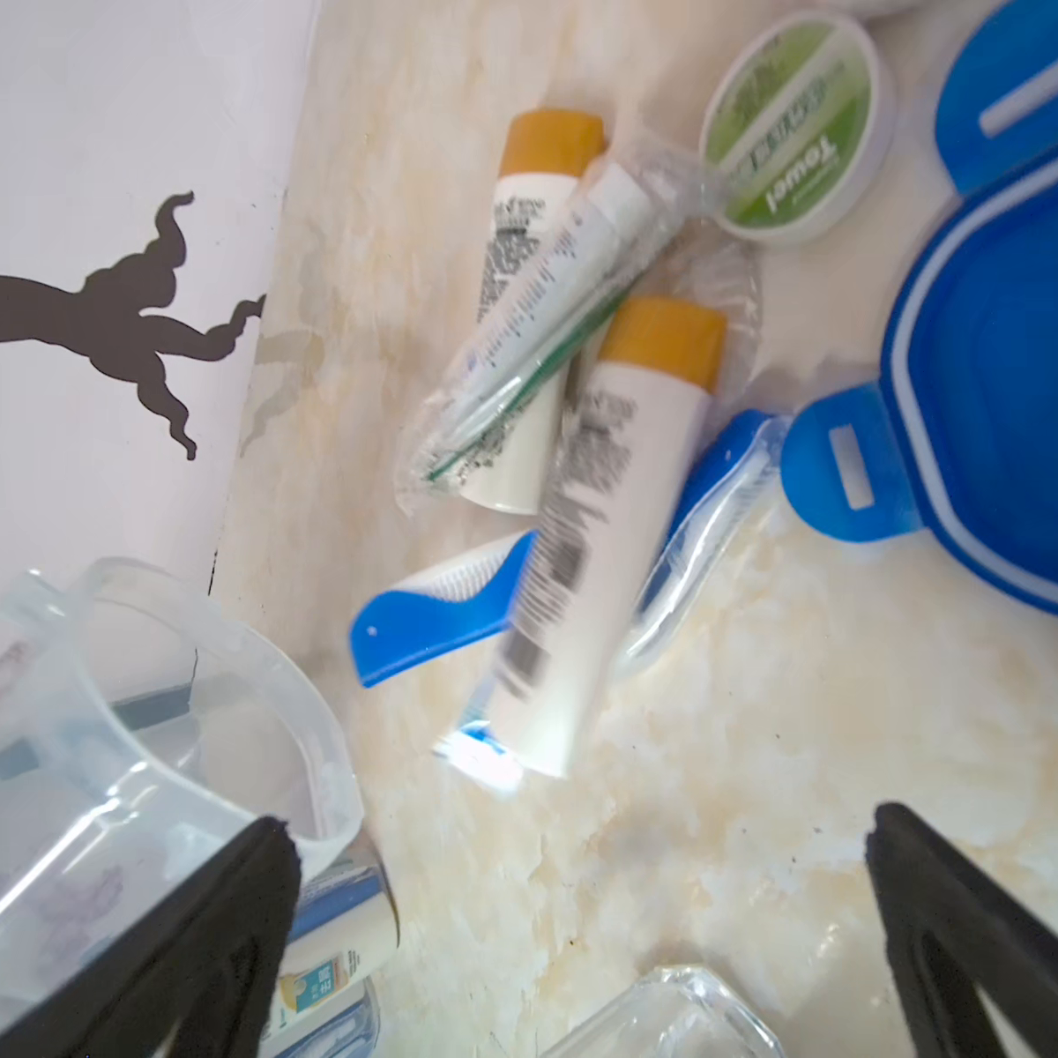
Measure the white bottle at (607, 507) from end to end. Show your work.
True size ≈ 12.9 cm
Edge pixels: (517, 760), (681, 301)
Apparent size = sqrt((681 - 517)^2 + (760 - 301)^2) = 487 px
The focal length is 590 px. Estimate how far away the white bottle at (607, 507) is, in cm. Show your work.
Distance from the camera = focal length * true size / apparent size = 590 * 12.9 / 487 = 15.6 cm
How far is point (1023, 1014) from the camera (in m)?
0.07
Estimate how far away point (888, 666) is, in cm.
14.7
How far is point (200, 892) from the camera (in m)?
0.07
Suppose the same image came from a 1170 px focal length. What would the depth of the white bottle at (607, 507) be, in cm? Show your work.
Distance from the camera = focal length * true size / apparent size = 1170 * 12.9 / 487 = 31.0 cm
